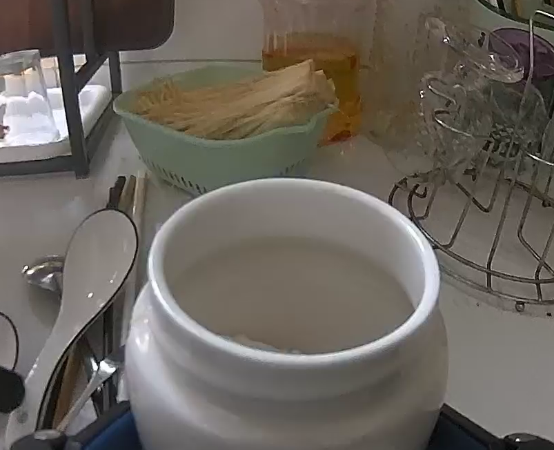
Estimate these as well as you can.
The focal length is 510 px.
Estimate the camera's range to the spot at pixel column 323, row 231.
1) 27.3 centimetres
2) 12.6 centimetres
2
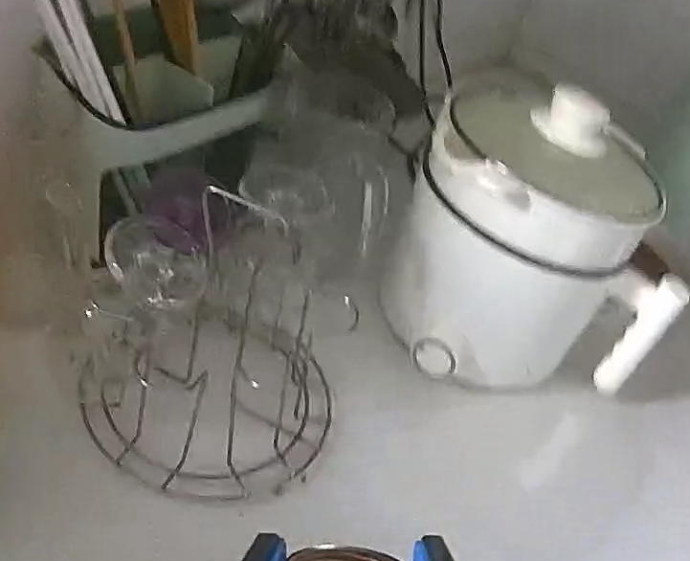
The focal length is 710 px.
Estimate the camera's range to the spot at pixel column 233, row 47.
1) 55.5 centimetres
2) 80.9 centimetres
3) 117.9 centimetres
1
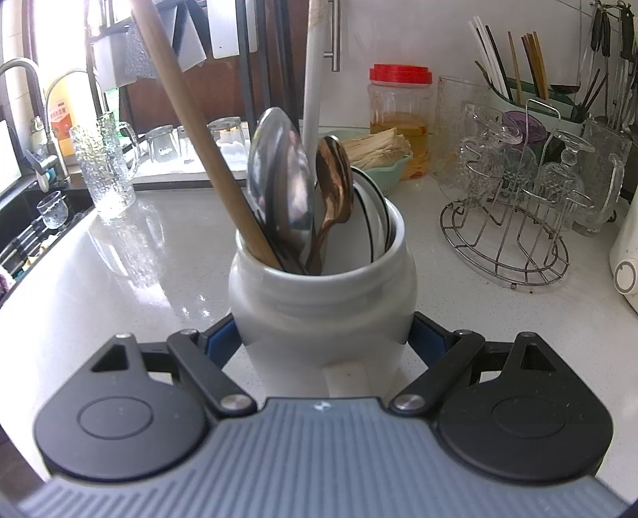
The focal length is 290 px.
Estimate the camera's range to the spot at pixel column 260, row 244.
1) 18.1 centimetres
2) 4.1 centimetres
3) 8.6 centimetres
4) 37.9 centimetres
3
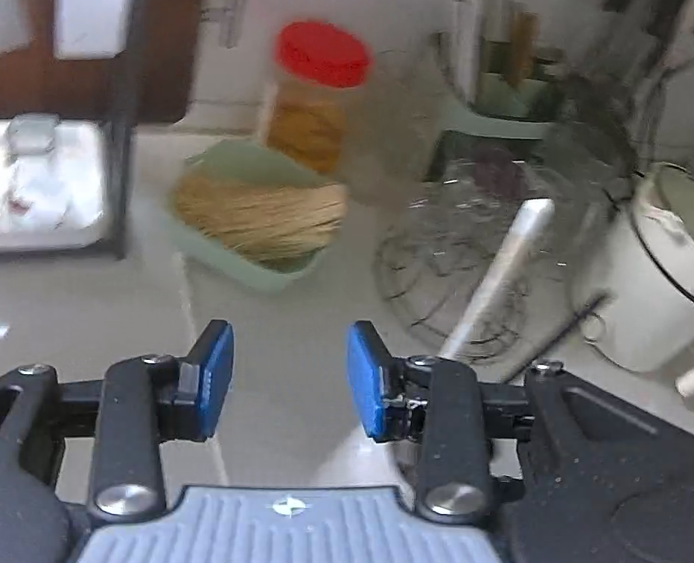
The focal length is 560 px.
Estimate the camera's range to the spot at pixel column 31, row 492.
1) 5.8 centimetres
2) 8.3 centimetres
1
